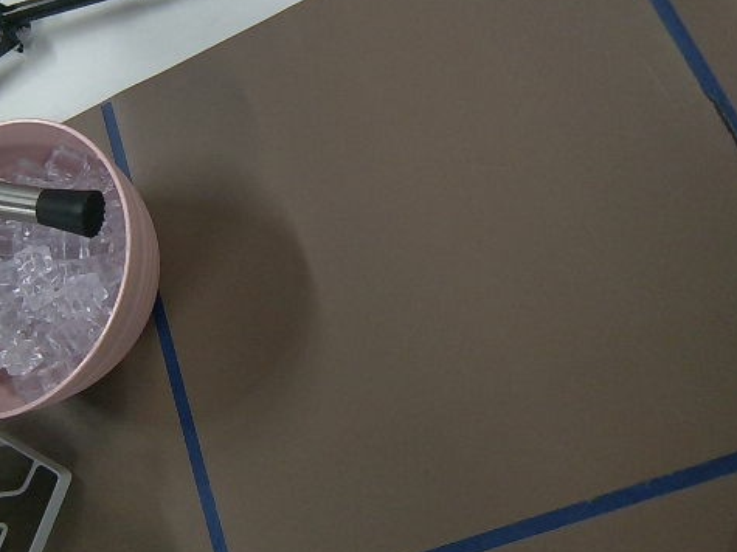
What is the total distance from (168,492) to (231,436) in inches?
2.37

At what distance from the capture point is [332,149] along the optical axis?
512mm

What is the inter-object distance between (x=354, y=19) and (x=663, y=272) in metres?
0.277

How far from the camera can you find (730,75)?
45.0 cm

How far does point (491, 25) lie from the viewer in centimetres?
49.6

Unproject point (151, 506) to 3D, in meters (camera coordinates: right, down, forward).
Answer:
(-0.151, 0.160, 0.502)

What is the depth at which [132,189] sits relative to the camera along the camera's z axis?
459 mm

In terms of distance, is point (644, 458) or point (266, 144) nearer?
point (644, 458)

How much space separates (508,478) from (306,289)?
178mm

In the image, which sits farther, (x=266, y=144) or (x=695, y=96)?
(x=266, y=144)

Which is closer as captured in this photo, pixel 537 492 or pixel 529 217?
pixel 537 492

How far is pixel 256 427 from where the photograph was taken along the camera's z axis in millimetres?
491

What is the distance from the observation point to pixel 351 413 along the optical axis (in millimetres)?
476

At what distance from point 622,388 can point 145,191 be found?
0.365 meters

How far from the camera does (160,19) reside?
2.265ft

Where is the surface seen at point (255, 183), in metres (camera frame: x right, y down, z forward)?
(-0.083, -0.068, 0.524)

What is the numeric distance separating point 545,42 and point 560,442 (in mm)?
260

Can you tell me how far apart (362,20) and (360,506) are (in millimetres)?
339

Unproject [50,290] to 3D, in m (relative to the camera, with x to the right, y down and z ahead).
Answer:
(-0.212, 0.010, 0.474)

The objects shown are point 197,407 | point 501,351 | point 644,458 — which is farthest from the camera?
point 197,407

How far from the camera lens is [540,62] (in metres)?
0.483

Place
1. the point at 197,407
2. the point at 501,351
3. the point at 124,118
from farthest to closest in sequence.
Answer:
the point at 124,118 > the point at 197,407 > the point at 501,351

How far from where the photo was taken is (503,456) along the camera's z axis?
44.7cm
